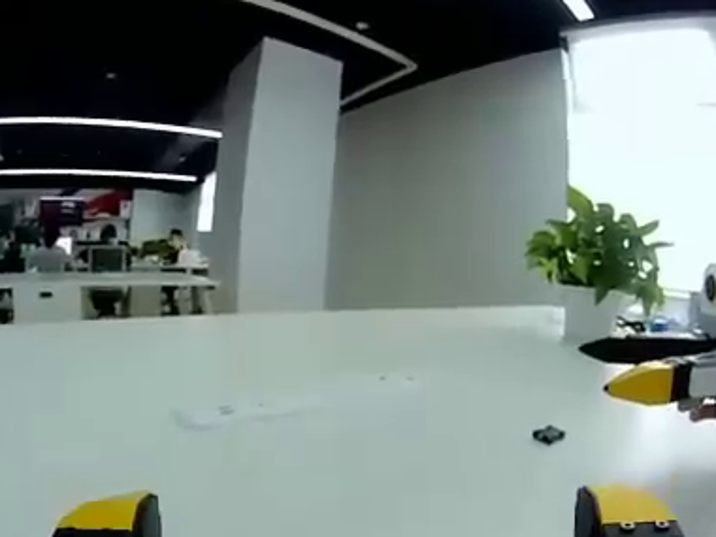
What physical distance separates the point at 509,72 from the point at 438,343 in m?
2.510

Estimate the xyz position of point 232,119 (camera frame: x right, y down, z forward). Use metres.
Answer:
(-0.930, -1.135, 2.755)

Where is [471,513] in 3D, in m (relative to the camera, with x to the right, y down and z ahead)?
(0.064, 0.134, 0.185)

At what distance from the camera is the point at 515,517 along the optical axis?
7.05 inches

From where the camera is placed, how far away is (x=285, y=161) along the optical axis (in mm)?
2643

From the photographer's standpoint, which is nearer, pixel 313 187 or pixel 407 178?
pixel 313 187

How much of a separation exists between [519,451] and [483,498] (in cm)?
7.8

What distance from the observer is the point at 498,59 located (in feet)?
8.232

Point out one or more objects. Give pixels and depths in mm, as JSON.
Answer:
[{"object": "white table", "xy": [358, 479], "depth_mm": 223}, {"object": "thin white strip", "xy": [283, 398], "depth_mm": 356}, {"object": "potted plant", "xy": [602, 257], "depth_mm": 745}]

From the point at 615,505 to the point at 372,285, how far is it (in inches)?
129.61

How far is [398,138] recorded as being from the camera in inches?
127.97

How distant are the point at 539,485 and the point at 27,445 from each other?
0.360 metres

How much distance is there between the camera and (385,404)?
35.8 cm

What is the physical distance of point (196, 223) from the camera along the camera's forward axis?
458.9 centimetres

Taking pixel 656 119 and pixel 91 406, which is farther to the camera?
pixel 656 119

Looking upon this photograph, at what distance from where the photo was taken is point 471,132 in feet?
8.756

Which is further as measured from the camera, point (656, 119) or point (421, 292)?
point (421, 292)

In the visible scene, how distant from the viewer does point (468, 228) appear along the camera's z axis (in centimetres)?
265.6
